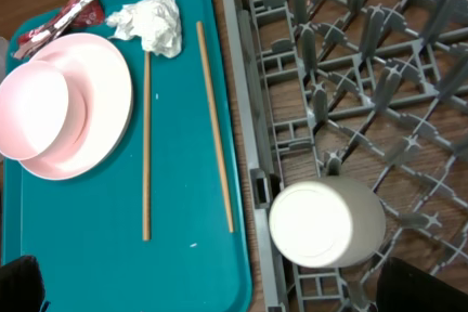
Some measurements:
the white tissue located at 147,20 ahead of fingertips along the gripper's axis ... 13.6 inches
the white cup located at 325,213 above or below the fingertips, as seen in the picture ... above
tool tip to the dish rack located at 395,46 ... 12.4 inches
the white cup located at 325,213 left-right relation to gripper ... right
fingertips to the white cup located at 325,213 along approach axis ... 4.7 inches
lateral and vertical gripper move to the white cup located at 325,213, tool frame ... 3.0 inches right, 2.5 inches down
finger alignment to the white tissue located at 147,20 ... 2.8 inches left, 1.5 inches up
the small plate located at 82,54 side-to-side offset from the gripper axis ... 6.3 inches left
